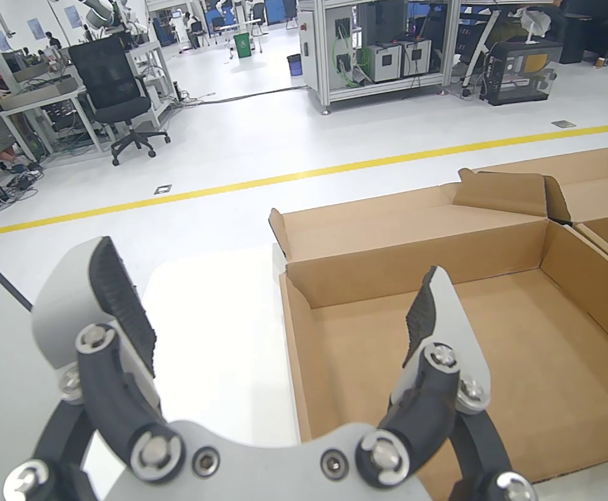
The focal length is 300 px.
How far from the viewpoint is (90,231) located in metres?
1.94

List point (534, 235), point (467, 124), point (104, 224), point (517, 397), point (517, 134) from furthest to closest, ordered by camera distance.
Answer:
1. point (467, 124)
2. point (517, 134)
3. point (104, 224)
4. point (534, 235)
5. point (517, 397)

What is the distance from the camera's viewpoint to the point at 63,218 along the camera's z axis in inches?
83.24

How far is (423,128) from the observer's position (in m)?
2.50

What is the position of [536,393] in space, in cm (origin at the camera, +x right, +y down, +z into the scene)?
(20.8, 12.8, 27.8)

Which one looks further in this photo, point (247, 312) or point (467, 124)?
point (467, 124)

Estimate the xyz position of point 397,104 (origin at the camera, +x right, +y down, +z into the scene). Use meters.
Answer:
(0.882, -1.376, 2.934)

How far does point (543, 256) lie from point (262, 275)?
1.161 feet

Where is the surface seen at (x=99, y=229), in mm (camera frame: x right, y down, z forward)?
(-1416, -148, 1933)

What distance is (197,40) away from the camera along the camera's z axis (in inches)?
223.07

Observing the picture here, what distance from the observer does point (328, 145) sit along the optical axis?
2465 mm

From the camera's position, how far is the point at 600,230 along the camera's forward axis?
0.36 meters

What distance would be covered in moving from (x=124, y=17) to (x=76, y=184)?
2020 millimetres

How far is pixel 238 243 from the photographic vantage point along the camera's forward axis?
1691 millimetres

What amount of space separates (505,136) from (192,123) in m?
3.00

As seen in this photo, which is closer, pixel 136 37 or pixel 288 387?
pixel 288 387

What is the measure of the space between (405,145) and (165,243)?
1840mm

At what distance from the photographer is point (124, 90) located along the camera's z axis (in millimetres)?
2648

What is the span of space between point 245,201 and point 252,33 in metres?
5.42

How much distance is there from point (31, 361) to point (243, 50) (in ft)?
20.13

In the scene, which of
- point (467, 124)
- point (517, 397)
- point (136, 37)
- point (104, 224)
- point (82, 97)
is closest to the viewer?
point (517, 397)

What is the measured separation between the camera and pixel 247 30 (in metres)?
5.59

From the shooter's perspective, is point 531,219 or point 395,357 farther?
point 531,219
